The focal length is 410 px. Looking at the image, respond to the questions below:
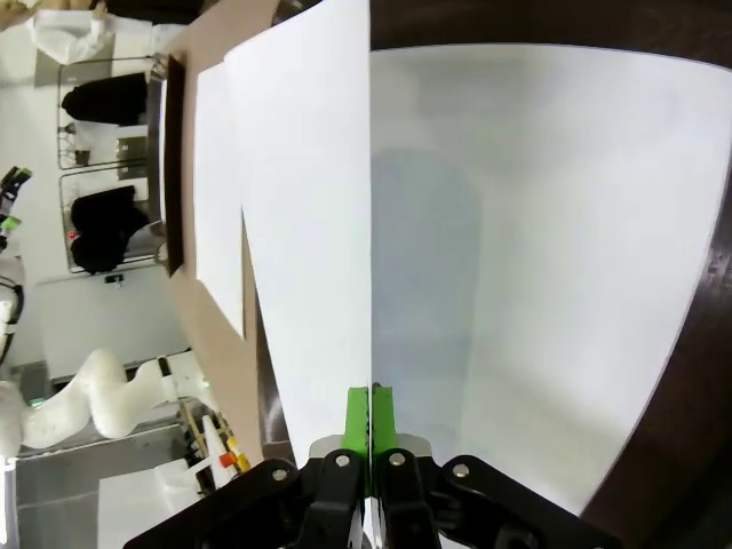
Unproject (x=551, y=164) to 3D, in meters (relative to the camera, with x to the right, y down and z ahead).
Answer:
(0.057, -0.039, 0.117)

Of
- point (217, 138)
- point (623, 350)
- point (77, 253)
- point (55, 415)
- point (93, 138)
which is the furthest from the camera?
point (77, 253)

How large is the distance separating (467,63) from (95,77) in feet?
14.802

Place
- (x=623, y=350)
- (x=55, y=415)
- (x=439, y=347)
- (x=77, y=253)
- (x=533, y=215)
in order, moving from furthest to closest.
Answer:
1. (x=77, y=253)
2. (x=55, y=415)
3. (x=439, y=347)
4. (x=533, y=215)
5. (x=623, y=350)

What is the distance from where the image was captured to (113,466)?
11.398ft

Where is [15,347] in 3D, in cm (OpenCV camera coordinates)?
(-418.0, 70.4, 355.1)

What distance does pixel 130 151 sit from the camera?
3.695 m

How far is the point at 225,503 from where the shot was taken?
0.277 ft

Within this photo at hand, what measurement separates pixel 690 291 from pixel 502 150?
7.7 cm

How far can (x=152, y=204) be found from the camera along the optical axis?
848 mm

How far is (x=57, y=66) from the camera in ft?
9.242

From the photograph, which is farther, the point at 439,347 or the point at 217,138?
the point at 217,138

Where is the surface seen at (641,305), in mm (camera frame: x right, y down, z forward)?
(77, 5, 99)

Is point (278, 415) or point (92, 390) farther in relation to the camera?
point (92, 390)

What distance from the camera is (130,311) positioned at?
4.374m

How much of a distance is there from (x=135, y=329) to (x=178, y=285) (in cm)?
446.4

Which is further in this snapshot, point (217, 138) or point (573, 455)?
point (217, 138)

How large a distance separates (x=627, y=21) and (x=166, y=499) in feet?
5.156

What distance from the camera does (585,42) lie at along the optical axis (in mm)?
96

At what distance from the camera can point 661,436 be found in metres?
0.095

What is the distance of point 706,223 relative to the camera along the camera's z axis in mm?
80

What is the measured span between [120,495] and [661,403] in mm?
1620

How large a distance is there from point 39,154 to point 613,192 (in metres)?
4.697
